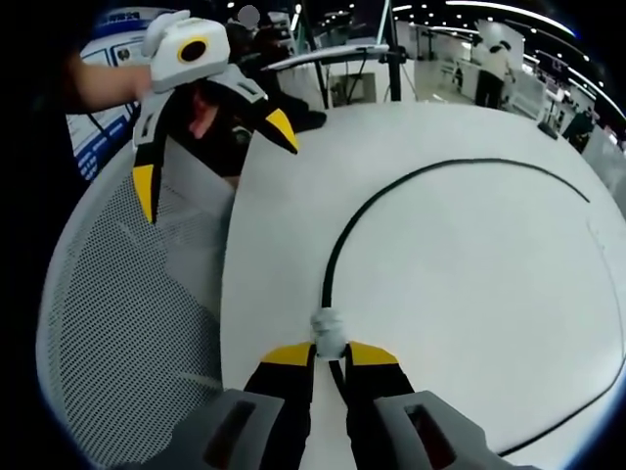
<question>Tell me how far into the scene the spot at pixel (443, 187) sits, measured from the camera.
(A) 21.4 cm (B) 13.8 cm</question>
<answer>A</answer>
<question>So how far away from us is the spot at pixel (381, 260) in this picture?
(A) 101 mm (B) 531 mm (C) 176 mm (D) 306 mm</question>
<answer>C</answer>
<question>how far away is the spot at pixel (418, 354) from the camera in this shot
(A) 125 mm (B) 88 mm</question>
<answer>A</answer>
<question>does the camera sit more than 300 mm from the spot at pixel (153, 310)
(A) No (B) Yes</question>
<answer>A</answer>
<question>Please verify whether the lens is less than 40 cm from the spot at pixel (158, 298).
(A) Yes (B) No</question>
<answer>A</answer>
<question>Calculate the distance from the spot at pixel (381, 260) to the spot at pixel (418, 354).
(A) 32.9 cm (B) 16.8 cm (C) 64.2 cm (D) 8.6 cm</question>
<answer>D</answer>
